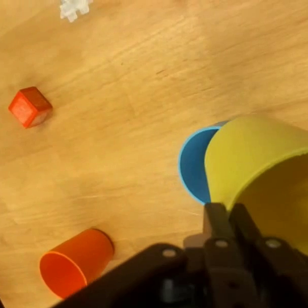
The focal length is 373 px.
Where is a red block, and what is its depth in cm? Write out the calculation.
Position in the image: (30, 107)
Endpoints: (16, 119), (43, 95)
Apparent size = sqrt((43 - 16)**2 + (119 - 95)**2) = 36 px
Real size ~ 4.5 cm
Depth = focal length * real size / apparent size = 373 * 4.5 / 36 = 46.6 cm
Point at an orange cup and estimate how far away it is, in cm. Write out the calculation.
Position in the image: (92, 249)
Endpoints: (44, 282), (111, 242)
Apparent size = sqrt((111 - 44)**2 + (282 - 242)**2) = 78 px
Real size ~ 10.4 cm
Depth = focal length * real size / apparent size = 373 * 10.4 / 78 = 49.7 cm
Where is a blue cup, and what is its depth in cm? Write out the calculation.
Position in the image: (192, 168)
Endpoints: (191, 195), (204, 128)
Apparent size = sqrt((204 - 191)**2 + (195 - 128)**2) = 68 px
Real size ~ 6.4 cm
Depth = focal length * real size / apparent size = 373 * 6.4 / 68 = 35.1 cm
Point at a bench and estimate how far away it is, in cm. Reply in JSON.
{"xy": [144, 66], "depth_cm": 40.9}
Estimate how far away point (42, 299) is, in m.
0.663
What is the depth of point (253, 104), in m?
0.374
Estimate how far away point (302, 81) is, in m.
0.346
